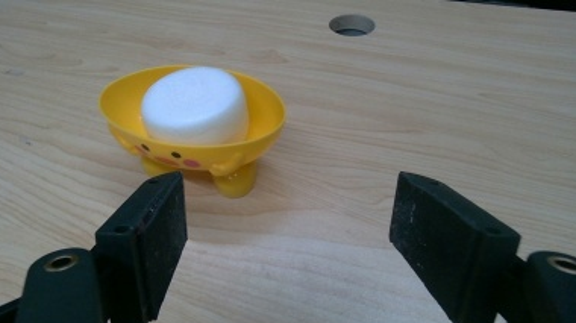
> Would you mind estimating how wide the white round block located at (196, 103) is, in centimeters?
6.3
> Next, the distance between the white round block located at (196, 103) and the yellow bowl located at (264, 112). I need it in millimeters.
46
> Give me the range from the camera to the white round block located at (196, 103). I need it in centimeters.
19.2
